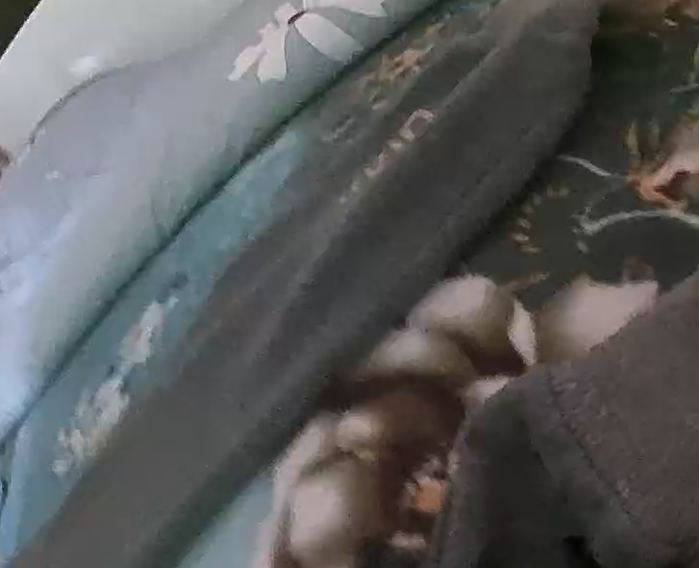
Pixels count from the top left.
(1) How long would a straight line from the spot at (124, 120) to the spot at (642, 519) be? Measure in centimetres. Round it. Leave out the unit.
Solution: 135
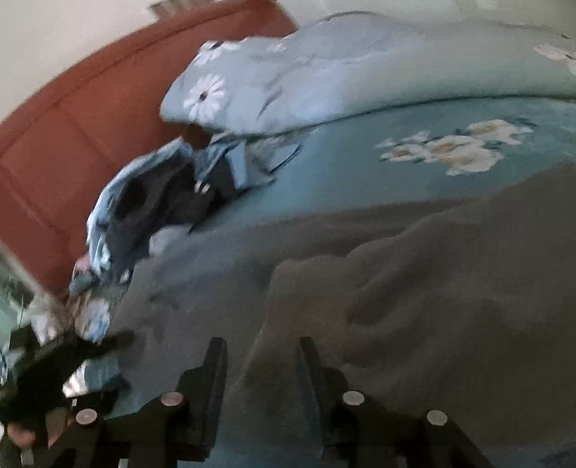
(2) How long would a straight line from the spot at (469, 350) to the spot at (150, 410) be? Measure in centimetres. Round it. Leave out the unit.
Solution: 14
